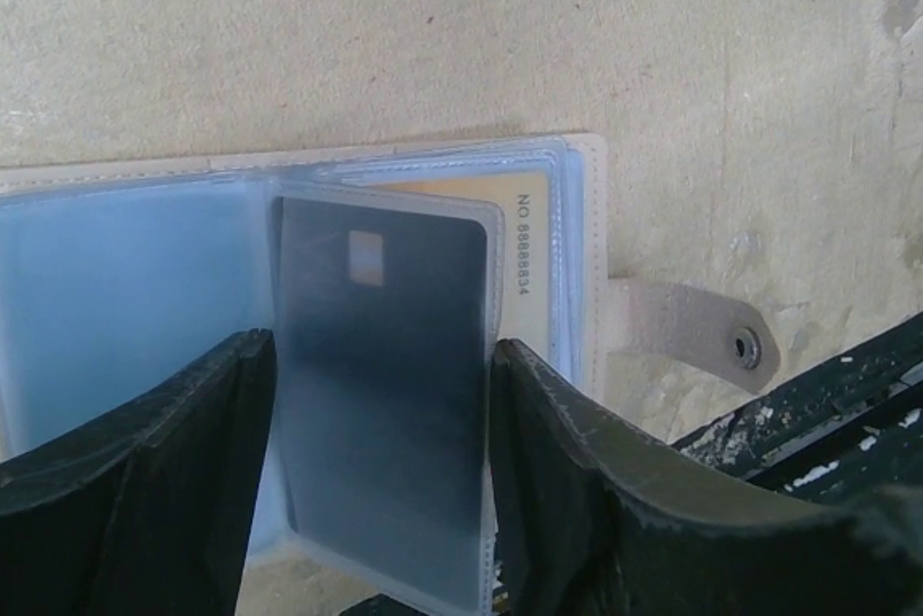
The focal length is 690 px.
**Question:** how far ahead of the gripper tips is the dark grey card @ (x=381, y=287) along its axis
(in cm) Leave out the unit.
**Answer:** 0.6

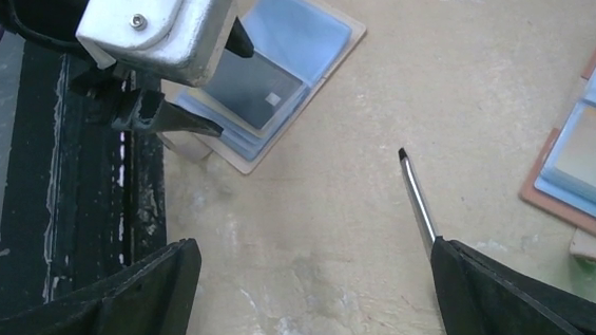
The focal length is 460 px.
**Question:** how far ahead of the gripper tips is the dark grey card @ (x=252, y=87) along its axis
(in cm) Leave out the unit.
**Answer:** 21.1

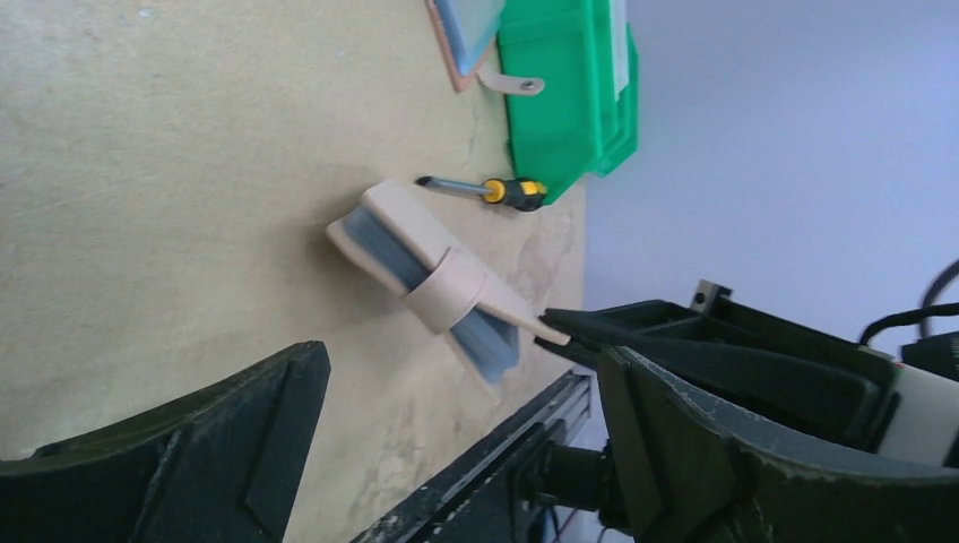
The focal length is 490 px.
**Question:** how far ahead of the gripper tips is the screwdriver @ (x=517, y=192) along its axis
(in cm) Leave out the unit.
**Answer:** 23.6

